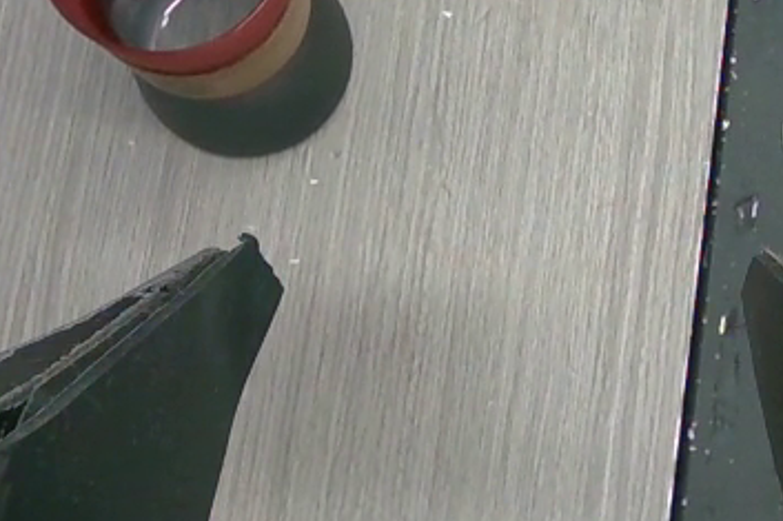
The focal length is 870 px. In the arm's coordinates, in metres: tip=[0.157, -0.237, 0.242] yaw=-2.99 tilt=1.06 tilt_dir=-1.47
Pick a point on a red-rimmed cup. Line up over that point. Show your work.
Red-rimmed cup: at (247, 72)
Going straight down, the gripper lands at: (464, 305)
Offset right in the picture ≈ -0.075 m
Offset up in the picture ≈ 0.074 m
Picture right, in the arm's axes = (cos(yaw), sin(yaw)) = (cos(-2.99), sin(-2.99)) = (-0.989, -0.151)
Picture up, in the arm's axes = (-sin(yaw), cos(yaw)) = (0.151, -0.989)
Move = offset right × picture right + offset up × picture up = -0.075 × (-0.989, -0.151) + 0.074 × (0.151, -0.989) = (0.085, -0.062) m
New position = tip + move = (0.157, -0.237) + (0.085, -0.062) = (0.242, -0.299) m
Length of the move = √(0.085² + (-0.062)²) = 0.105 m
Lined up before moving (within 0.02 m)? 0.105 ≥ 0.02, so no
